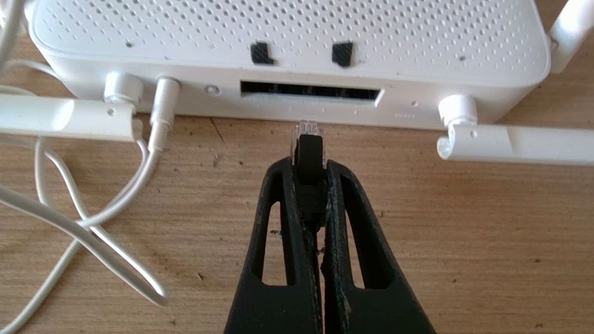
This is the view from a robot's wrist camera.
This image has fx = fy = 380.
Operator: Estimate how far from the lens pixel x=448, y=35 is.
Robot: 15 cm
Operator: what is distance of pixel x=329, y=23 to the camera
Robot: 15 cm
Operator: How far from the camera would you say pixel x=174, y=133 is?
Robot: 16 cm
